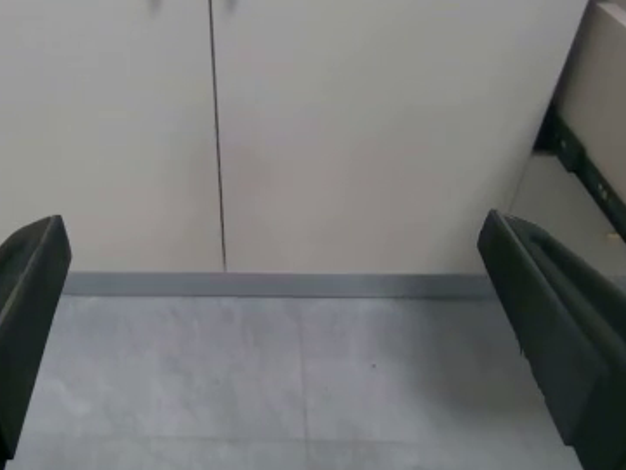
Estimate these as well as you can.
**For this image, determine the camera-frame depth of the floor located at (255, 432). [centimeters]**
Approximately 80.9 centimeters.

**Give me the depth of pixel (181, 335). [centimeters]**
Close to 91.7 centimeters.

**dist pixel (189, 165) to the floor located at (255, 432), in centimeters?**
I get 39.4 centimeters.

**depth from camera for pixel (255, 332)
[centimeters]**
93.9 centimeters or so.

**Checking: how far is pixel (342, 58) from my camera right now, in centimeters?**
The depth is 68.2 centimeters.

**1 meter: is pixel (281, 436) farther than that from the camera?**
no

